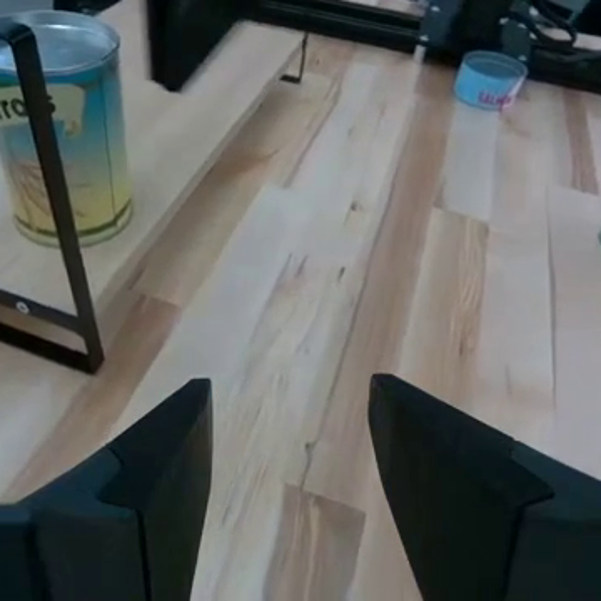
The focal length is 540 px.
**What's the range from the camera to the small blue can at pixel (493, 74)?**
The distance between the lens and the small blue can at pixel (493, 74) is 0.539 m.

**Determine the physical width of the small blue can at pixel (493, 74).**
The width of the small blue can at pixel (493, 74) is 0.061 m.

